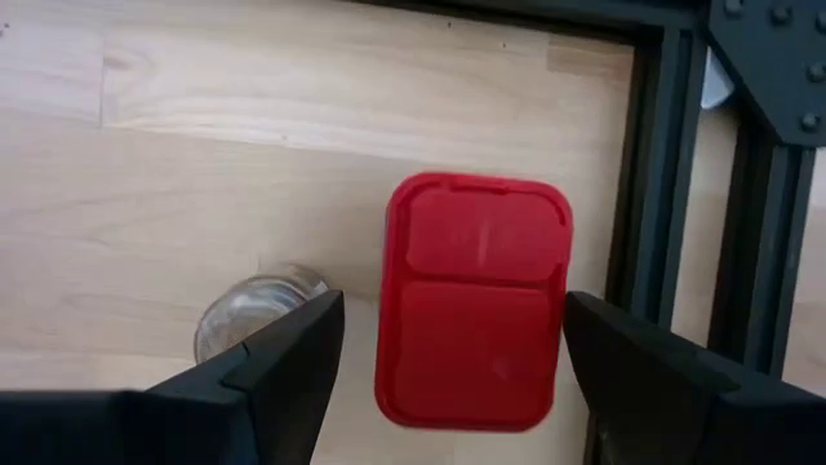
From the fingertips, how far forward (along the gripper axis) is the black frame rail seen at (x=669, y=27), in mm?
91 mm ahead.
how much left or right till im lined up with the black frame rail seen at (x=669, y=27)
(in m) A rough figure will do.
For the black frame rail seen at (x=669, y=27): 0.09 m to the right.
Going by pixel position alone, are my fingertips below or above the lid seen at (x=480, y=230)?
The fingertips appear below the lid seen at (x=480, y=230) in the photo.
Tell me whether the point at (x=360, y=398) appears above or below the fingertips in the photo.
In the photo, the point at (x=360, y=398) is below the fingertips.
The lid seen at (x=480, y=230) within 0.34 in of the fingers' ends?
no
